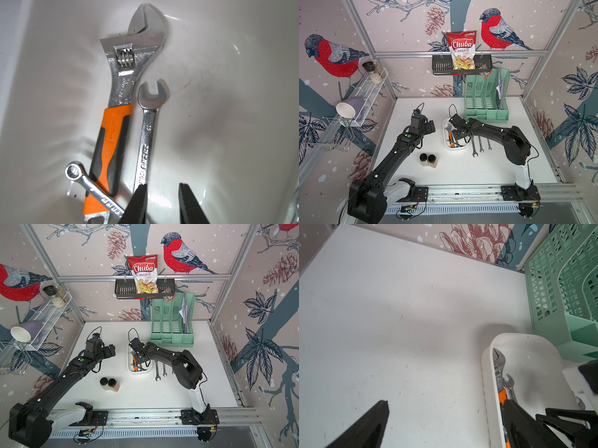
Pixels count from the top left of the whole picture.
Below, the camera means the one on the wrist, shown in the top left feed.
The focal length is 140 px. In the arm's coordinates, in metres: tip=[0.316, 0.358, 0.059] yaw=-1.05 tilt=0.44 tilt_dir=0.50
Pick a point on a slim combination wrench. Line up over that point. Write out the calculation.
Slim combination wrench: pixel (146, 143)
Spot straight below the gripper: (161, 165)
Gap right in the picture ~ -0.015 m
Gap up in the picture ~ 0.021 m
Picture right, in the arm's axes = (cos(yaw), sin(yaw)) = (cos(-1.05), sin(-1.05)) = (0.498, -0.867)
Picture up, in the arm's axes = (-sin(yaw), cos(yaw)) = (0.867, 0.498)
Move = gap right * picture right + gap up * picture up = -0.015 * (0.498, -0.867) + 0.021 * (0.867, 0.498) = (0.011, 0.023) m
Goal = tip + move = (0.316, 0.358) + (0.011, 0.023) = (0.327, 0.381) m
Distance to move = sqrt(0.011**2 + 0.023**2) = 0.025 m
Already lined up (within 0.02 m)? 0.025 >= 0.02, so no
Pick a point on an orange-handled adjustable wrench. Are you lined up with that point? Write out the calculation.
Orange-handled adjustable wrench: pixel (121, 90)
Spot straight below the gripper: (161, 165)
Gap right in the picture ~ -0.037 m
Gap up in the picture ~ 0.066 m
Picture right, in the arm's axes = (cos(yaw), sin(yaw)) = (cos(-1.05), sin(-1.05)) = (0.498, -0.867)
Picture up, in the arm's axes = (-sin(yaw), cos(yaw)) = (0.867, 0.498)
Move = gap right * picture right + gap up * picture up = -0.037 * (0.498, -0.867) + 0.066 * (0.867, 0.498) = (0.039, 0.065) m
Goal = tip + move = (0.316, 0.358) + (0.039, 0.065) = (0.355, 0.423) m
Distance to move = sqrt(0.039**2 + 0.065**2) = 0.076 m
Lined up (within 0.02 m)? 0.076 >= 0.02, so no
